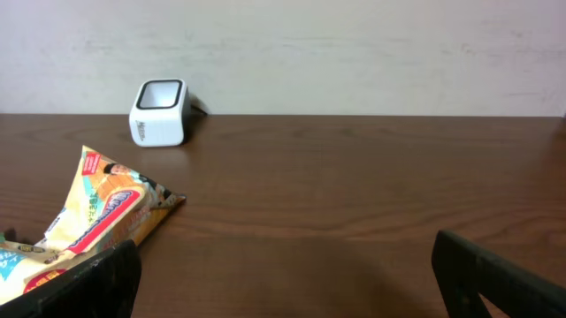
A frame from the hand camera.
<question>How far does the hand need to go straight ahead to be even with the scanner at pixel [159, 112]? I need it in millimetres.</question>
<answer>About 381 mm.</answer>
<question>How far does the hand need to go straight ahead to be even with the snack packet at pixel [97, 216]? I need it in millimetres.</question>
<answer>About 162 mm.</answer>
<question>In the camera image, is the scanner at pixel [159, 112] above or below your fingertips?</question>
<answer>The scanner at pixel [159, 112] appears above the fingertips in the camera image.</answer>
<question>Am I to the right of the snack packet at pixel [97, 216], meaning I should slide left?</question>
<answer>Yep</answer>
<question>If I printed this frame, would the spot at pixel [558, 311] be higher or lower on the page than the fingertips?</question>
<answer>In the frame, the spot at pixel [558, 311] appears lower than the fingertips.</answer>
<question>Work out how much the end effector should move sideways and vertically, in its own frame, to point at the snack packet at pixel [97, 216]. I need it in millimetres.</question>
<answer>The gripper should go 184 mm to the left and 101 mm down.</answer>
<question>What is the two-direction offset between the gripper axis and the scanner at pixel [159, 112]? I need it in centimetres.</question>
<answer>To center the scanner at pixel [159, 112] on the tool axis, the gripper moves 20.0 cm to the left and 5.5 cm down.</answer>
